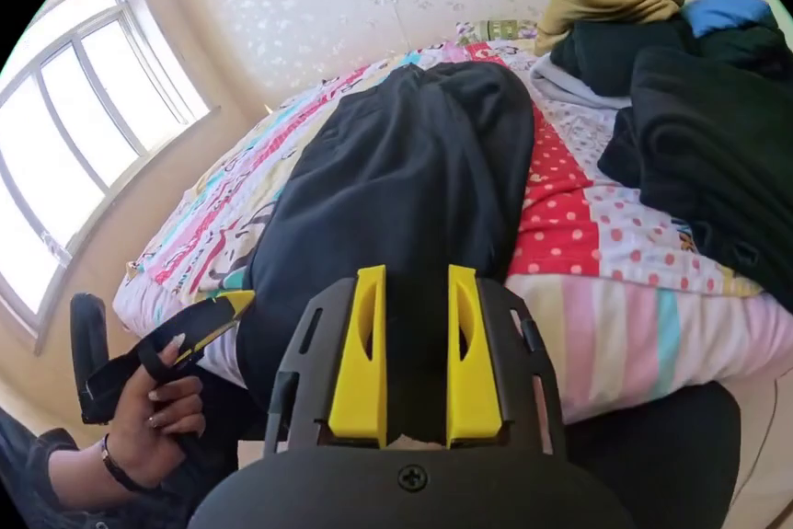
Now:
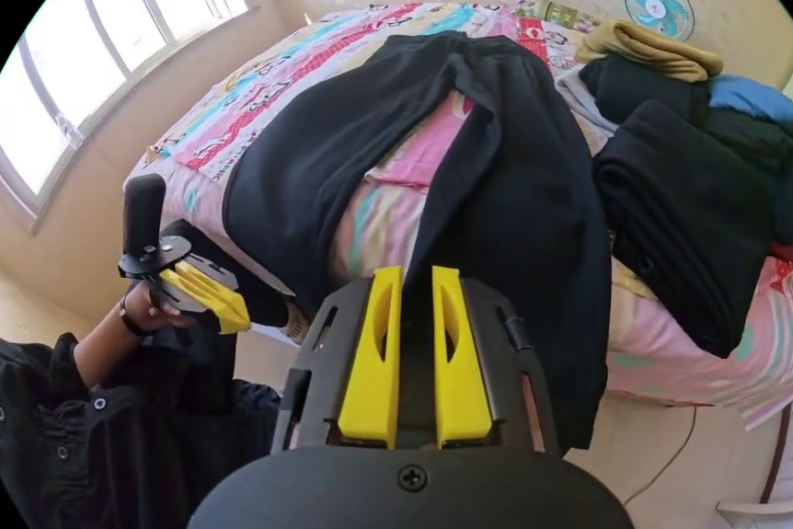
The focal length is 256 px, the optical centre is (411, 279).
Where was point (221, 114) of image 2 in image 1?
[191, 219]
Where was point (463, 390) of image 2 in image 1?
moved
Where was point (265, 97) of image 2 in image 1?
[228, 192]
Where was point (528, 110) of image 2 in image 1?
[512, 115]
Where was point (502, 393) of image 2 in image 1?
on the gripper
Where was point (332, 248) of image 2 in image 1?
hidden
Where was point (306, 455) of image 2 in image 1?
on the gripper
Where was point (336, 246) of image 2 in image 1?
hidden
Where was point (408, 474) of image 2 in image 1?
on the gripper
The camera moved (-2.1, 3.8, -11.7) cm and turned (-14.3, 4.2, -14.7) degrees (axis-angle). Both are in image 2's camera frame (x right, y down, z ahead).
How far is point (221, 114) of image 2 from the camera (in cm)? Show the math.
Match in image 1: (191, 219)
Lens distortion: too large to triangulate
Depth by eye ≈ 59.1 cm
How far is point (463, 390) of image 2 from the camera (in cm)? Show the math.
Match in image 1: it moved, so can't triangulate
Depth by eye ≈ 6.8 cm
